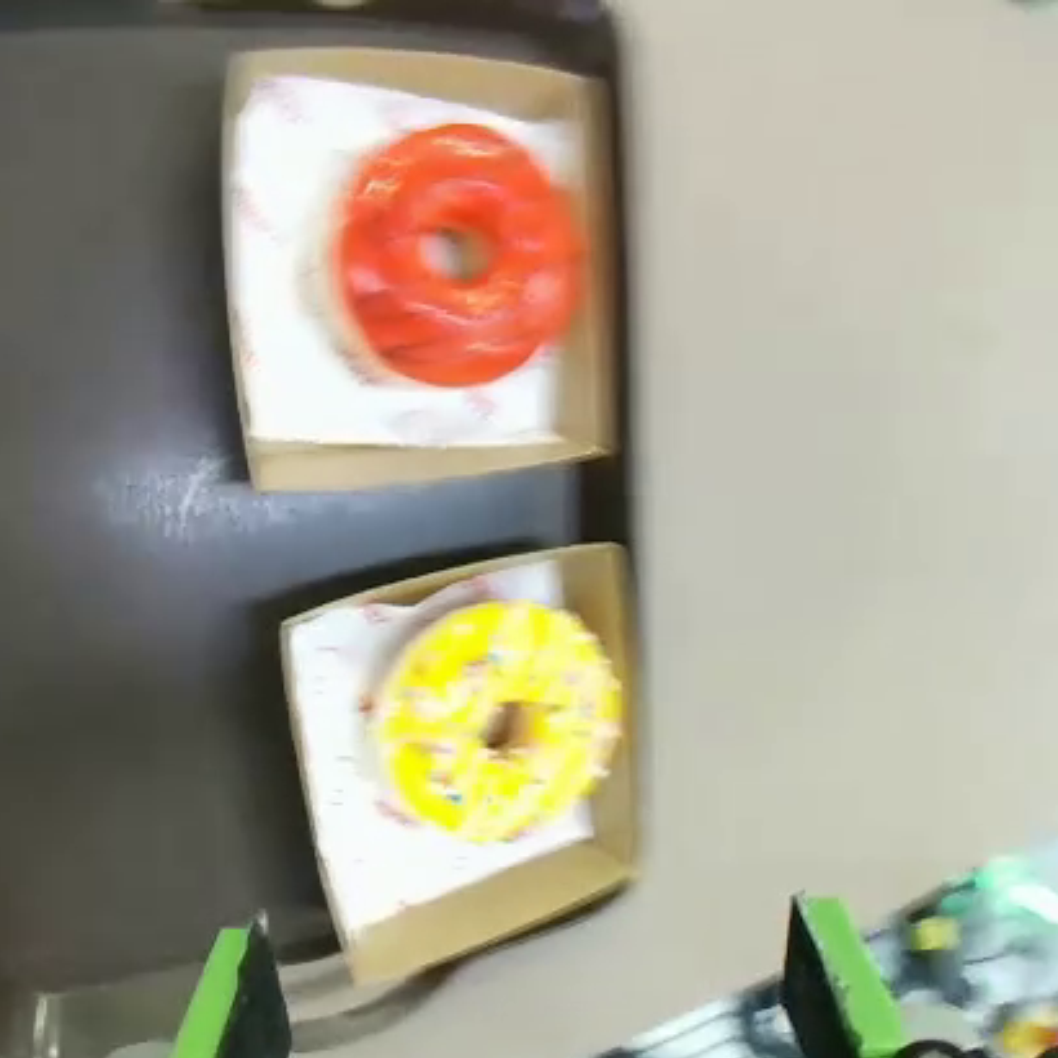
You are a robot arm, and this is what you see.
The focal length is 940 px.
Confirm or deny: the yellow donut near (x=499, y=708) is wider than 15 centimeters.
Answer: No.
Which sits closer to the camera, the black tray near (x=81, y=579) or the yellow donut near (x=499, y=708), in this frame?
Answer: The black tray is the nearer one.
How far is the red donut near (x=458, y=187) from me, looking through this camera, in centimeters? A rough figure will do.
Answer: That's 29 centimeters.
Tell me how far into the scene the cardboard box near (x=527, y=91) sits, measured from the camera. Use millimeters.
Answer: The camera is 306 millimeters from the cardboard box near (x=527, y=91).
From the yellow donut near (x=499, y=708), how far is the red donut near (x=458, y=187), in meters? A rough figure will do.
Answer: About 0.19 meters apart.
